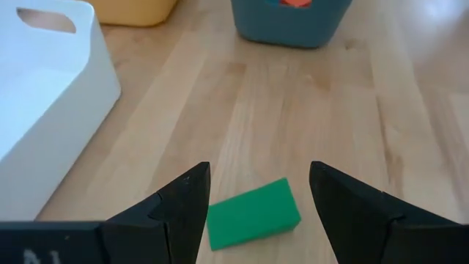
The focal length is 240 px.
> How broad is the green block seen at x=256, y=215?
Looks like 30 millimeters.
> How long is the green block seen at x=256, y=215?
Best guess, 62 millimeters.
